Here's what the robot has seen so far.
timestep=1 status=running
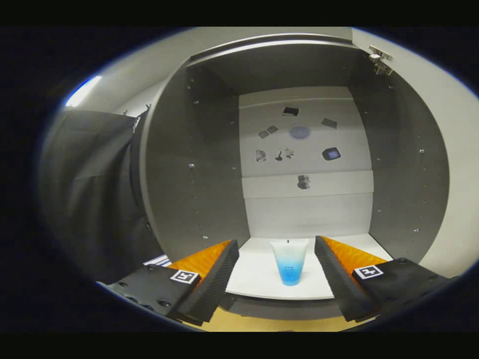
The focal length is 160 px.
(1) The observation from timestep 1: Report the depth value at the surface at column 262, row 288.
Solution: about 22.6 cm
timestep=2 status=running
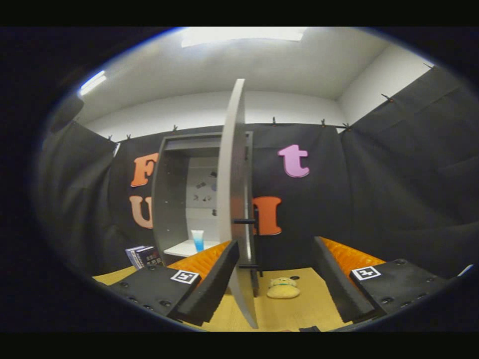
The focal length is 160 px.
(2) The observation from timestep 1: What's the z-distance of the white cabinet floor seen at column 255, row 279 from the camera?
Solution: about 25.8 cm
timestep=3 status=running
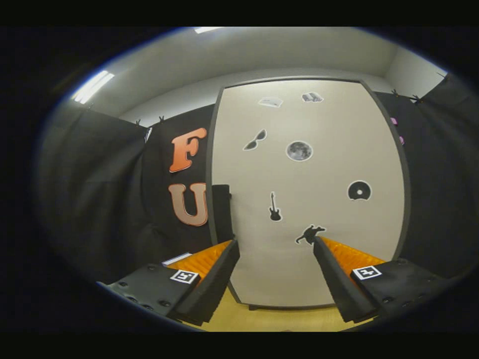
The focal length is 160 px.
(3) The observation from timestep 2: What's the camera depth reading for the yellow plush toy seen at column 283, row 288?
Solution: about 54.7 cm
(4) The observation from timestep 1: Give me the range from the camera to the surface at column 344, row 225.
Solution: about 39.4 cm
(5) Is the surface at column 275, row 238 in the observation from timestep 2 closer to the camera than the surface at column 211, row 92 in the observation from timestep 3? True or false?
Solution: true
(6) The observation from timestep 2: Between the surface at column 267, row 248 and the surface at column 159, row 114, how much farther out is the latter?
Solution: about 124.1 cm
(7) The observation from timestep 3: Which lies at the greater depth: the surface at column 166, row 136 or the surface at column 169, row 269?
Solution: the surface at column 166, row 136
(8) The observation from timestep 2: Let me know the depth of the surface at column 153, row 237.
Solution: about 98.9 cm
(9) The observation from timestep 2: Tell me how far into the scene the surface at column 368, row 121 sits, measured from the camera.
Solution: about 91.3 cm
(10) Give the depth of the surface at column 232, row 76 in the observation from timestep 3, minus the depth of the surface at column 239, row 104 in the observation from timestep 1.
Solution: 136.6 cm
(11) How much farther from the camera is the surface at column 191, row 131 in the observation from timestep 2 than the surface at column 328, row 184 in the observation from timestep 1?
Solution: 81.1 cm
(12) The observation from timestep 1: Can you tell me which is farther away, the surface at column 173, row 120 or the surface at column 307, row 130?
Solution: the surface at column 307, row 130
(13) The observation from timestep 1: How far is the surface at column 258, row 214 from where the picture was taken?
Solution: about 50.0 cm
